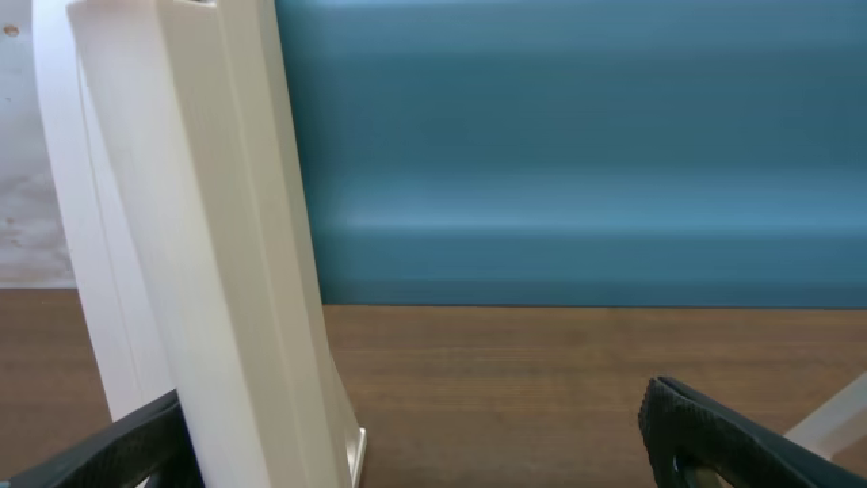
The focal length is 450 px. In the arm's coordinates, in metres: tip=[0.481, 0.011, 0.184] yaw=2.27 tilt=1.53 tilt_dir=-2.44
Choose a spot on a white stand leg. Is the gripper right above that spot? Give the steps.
White stand leg: at (832, 429)
Where the gripper would land: below the image
Offset right in the image ≈ 0.200 m
Offset up in the image ≈ 0.081 m
Image right, in the arm's axes = (cos(yaw), sin(yaw)) = (cos(2.27), sin(2.27)) = (-0.644, 0.765)
Image up, in the arm's axes = (-sin(yaw), cos(yaw)) = (-0.765, -0.644)
Move = offset right × image right + offset up × image up = 0.200 × (-0.644, 0.765) + 0.081 × (-0.765, -0.644) = (-0.191, 0.101) m
New position = tip + move = (0.481, 0.011) + (-0.191, 0.101) = (0.290, 0.112) m
Distance to move = √((-0.191)² + 0.101²) = 0.216 m
Lined up (within 0.02 m)? 0.216 ≥ 0.02, so no
